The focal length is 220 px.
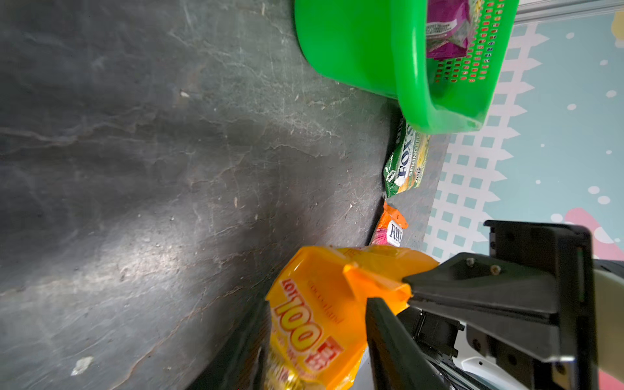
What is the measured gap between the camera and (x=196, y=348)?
15.2 centimetres

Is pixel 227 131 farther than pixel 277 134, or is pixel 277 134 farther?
pixel 277 134

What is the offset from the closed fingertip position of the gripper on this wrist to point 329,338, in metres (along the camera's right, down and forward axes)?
(0.008, 0.022, 0.018)

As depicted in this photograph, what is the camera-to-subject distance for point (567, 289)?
13.5 centimetres

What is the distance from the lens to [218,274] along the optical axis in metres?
0.15

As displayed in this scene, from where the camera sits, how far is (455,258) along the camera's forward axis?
17.9 centimetres

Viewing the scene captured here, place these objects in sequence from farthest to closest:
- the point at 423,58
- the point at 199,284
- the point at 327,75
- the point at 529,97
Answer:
the point at 529,97, the point at 327,75, the point at 199,284, the point at 423,58

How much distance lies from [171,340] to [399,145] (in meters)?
0.32

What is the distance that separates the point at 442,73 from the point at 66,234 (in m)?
0.45

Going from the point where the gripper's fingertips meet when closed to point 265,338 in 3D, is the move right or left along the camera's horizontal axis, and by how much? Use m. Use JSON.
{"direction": "left", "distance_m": 0.020}

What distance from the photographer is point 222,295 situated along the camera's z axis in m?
0.16

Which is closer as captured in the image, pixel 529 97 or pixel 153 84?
pixel 153 84

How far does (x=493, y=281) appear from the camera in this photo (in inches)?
5.56

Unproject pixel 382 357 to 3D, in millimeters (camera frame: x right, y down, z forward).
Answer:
(23, 54, 75)

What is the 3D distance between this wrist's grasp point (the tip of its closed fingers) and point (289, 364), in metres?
0.04

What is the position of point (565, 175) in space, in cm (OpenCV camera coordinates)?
(65.5, -3.3, 56.8)

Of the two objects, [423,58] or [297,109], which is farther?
[297,109]

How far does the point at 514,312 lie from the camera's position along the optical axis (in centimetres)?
14.0

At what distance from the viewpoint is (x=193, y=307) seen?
0.14 m

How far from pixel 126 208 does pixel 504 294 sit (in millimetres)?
220

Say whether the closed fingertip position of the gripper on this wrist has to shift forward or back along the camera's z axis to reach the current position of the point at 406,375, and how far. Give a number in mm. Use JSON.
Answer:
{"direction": "back", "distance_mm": 38}

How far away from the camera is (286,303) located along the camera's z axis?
0.13 meters

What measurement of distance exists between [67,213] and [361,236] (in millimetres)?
293

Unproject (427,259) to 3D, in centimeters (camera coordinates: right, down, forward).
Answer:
(9.3, 5.4, 18.0)

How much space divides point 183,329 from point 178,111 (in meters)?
0.13

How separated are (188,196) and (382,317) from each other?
11.5 cm

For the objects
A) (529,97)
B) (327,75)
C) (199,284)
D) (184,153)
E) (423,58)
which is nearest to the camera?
(423,58)
